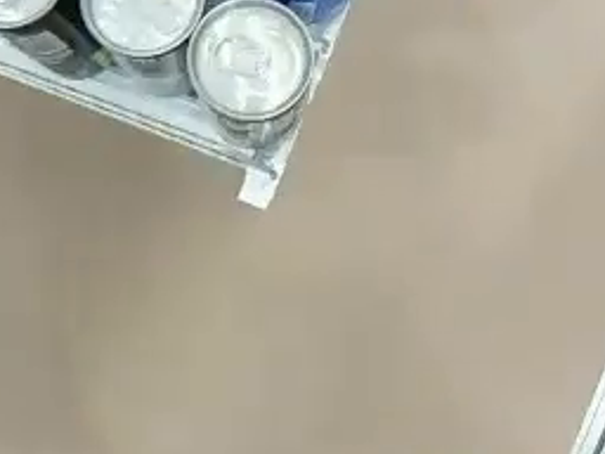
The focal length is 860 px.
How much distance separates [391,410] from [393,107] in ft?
0.56

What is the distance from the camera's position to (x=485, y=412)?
18.82 inches

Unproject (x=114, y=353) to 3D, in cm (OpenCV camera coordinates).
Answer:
(-10.4, 7.1, 46.4)

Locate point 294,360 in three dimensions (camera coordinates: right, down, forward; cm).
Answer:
(-0.4, 7.4, 47.1)

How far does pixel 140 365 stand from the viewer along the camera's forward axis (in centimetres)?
46.5

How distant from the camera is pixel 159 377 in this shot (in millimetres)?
466

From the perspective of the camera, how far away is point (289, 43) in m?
0.35

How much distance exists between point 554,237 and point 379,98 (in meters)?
0.13

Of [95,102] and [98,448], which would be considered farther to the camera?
[98,448]

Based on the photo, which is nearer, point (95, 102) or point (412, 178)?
point (95, 102)

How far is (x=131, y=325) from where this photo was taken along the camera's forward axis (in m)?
0.47

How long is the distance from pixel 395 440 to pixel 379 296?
0.274ft

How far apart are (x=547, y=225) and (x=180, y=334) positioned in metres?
0.22

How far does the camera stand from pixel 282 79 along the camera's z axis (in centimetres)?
34.7

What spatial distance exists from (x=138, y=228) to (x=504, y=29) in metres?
0.24

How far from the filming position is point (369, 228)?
47.4cm

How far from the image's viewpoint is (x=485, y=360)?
478 millimetres

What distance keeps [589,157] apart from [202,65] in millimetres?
255

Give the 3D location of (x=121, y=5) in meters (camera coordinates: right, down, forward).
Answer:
(-0.075, -0.093, 0.343)

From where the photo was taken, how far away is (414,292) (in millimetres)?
476

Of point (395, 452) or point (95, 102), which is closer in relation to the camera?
point (95, 102)
